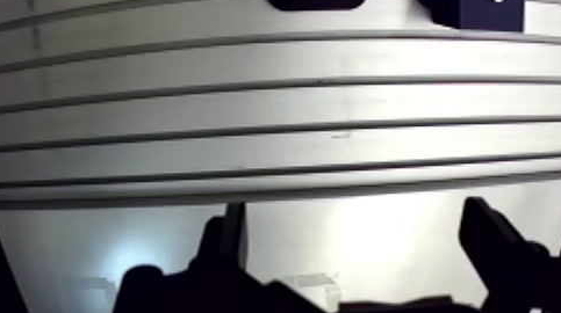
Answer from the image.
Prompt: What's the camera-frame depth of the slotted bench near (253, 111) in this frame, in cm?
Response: 48.0 centimetres

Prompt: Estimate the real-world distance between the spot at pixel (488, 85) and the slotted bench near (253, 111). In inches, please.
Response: 10.7 inches

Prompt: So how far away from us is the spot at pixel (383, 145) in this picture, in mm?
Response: 498 millimetres

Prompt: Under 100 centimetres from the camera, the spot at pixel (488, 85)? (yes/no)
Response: Yes

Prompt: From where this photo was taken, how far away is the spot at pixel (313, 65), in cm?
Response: 46.3 centimetres

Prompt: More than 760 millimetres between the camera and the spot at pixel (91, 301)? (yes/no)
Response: No

